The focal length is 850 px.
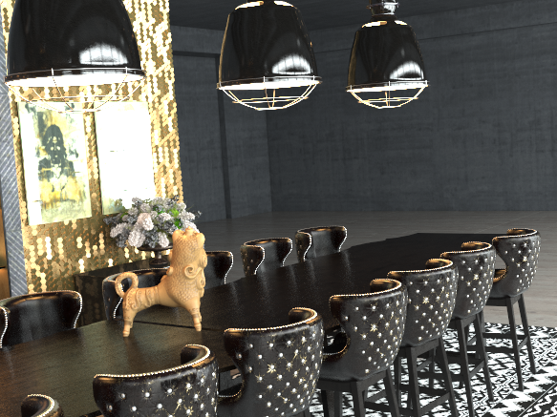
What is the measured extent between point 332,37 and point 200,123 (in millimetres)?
3686

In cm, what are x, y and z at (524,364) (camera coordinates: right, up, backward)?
(190, -121, -647)

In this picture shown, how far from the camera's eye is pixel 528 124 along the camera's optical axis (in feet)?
57.5

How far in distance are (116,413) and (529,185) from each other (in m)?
15.9

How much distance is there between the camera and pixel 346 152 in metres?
20.2

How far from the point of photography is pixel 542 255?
11.8m

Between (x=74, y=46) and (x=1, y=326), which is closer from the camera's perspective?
(x=74, y=46)

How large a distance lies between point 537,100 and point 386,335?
14.4m

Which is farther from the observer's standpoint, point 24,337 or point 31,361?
point 24,337

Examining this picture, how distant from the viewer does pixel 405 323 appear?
4628 mm

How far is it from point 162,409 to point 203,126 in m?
17.1

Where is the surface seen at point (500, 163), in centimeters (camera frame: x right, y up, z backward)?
(473, 96, -1799)

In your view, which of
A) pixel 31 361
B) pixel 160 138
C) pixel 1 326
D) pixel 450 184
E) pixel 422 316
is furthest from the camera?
pixel 450 184

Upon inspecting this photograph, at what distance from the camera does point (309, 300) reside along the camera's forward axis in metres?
4.87

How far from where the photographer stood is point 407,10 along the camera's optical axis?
58.3 ft

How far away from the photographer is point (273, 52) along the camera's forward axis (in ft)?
15.4

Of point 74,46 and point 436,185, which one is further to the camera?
point 436,185

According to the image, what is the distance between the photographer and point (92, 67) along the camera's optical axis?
353 cm

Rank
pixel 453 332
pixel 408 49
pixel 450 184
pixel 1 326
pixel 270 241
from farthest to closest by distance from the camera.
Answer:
1. pixel 450 184
2. pixel 453 332
3. pixel 270 241
4. pixel 408 49
5. pixel 1 326

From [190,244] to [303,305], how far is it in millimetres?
823

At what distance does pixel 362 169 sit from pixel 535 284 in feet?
34.5

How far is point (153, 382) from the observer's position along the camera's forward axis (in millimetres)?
2855

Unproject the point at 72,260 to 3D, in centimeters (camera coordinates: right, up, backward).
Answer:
(-190, -48, -784)
